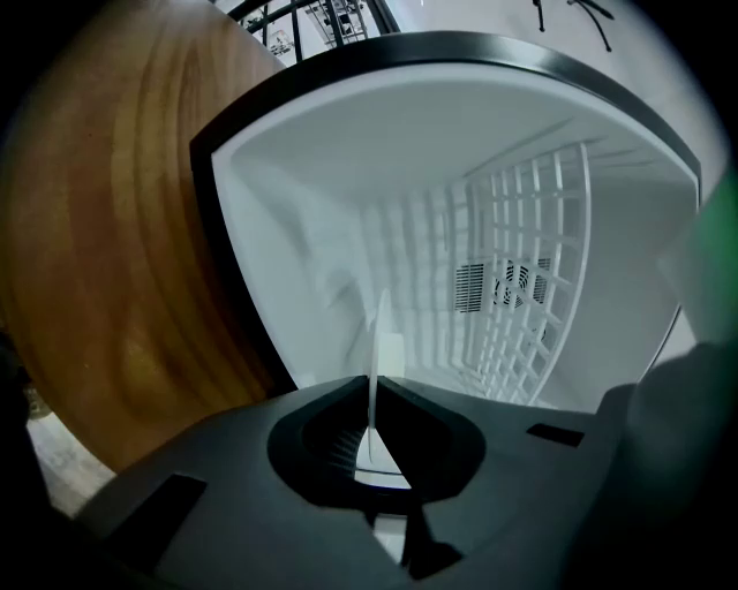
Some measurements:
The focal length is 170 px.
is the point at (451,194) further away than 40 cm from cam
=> No.
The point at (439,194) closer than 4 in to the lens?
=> No.
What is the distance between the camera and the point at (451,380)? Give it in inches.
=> 12.6
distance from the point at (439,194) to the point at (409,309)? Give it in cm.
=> 19.7
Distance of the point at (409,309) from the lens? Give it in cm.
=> 31.1
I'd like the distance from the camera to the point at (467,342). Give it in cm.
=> 31.3
